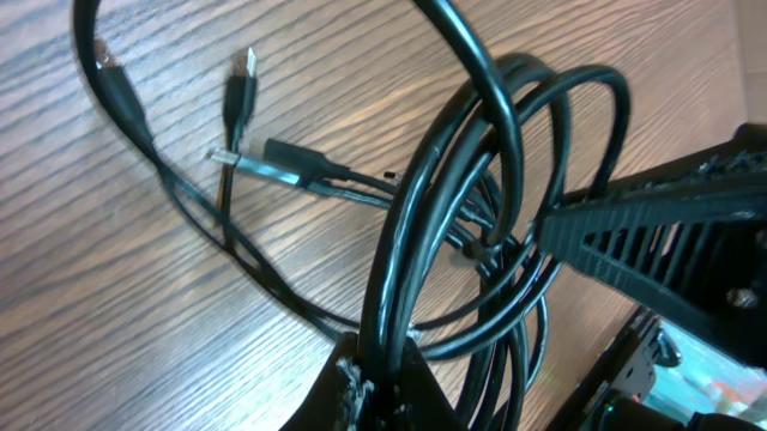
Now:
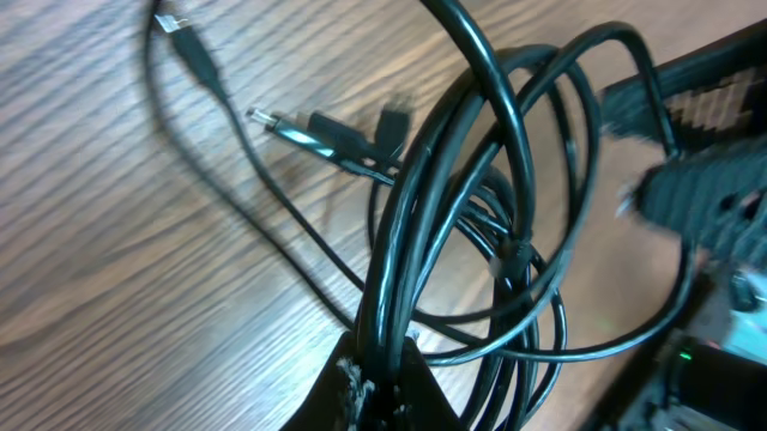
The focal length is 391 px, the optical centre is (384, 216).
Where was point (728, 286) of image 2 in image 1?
[651, 342]
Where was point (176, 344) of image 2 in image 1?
[97, 385]
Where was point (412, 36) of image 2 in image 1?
[374, 91]
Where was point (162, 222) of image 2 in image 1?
[97, 256]
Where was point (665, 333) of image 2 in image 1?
[594, 386]
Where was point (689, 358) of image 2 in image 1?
[613, 410]
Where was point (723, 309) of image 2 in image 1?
[645, 363]
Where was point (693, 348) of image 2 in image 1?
[617, 401]
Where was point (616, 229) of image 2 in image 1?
[555, 283]
